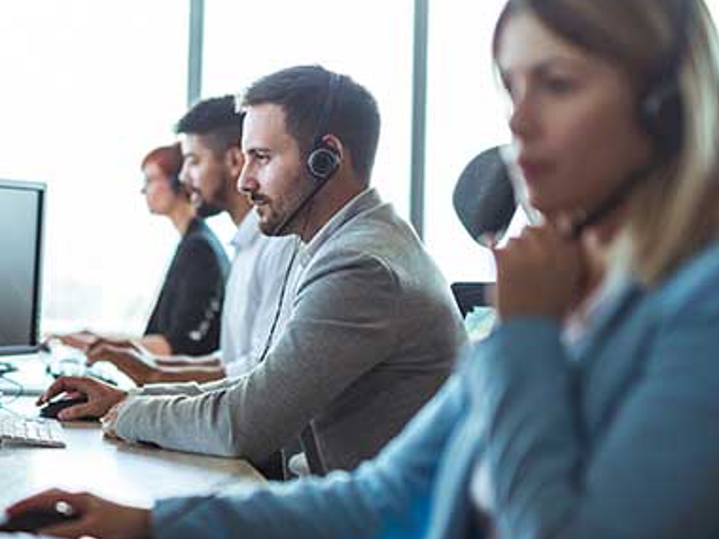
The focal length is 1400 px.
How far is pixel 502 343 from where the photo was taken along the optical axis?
1054 millimetres

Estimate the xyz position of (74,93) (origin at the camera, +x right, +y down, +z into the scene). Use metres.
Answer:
(-1.14, -0.70, 5.52)

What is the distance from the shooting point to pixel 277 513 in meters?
1.37

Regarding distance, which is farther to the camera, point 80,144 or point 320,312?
point 80,144

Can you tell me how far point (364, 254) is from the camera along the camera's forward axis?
2.22 m

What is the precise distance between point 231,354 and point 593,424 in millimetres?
2751

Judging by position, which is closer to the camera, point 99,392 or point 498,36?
point 498,36

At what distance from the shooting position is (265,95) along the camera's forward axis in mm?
2636

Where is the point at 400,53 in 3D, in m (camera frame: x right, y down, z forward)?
(0.16, -0.86, 5.61)

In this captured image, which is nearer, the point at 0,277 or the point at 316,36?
the point at 0,277

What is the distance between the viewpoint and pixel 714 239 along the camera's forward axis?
1.05m

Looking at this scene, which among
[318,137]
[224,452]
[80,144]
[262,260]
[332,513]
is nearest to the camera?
[332,513]

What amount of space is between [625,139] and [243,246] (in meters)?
2.89

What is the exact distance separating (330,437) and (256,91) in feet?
2.50

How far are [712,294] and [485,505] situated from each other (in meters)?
0.24

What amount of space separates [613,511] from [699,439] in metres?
0.08

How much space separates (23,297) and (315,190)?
2.70ft

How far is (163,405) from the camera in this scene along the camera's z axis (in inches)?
86.7

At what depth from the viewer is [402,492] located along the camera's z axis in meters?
1.37

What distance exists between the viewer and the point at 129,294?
559cm

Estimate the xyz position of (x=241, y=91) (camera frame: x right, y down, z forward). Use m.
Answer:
(-0.24, -0.35, 2.77)

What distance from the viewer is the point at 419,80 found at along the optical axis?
18.4ft

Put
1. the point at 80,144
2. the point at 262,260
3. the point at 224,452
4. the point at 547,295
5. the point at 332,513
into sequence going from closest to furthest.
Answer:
the point at 547,295 < the point at 332,513 < the point at 224,452 < the point at 262,260 < the point at 80,144
